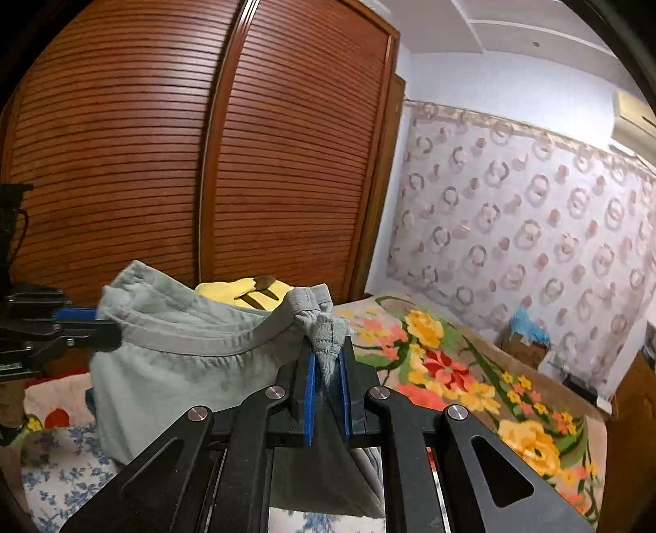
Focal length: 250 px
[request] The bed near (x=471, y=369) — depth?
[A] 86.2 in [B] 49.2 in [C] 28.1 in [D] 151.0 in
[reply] [C] 28.1 in
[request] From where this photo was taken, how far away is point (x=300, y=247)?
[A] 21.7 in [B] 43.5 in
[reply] [B] 43.5 in
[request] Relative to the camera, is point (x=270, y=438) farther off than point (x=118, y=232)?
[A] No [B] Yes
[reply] [A] No
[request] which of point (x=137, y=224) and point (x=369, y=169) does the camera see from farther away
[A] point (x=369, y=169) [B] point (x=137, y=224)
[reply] [A] point (x=369, y=169)
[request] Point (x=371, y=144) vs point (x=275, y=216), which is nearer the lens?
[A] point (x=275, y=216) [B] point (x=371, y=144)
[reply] [A] point (x=275, y=216)
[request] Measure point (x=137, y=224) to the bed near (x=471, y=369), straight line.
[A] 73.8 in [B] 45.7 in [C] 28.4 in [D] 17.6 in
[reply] [B] 45.7 in
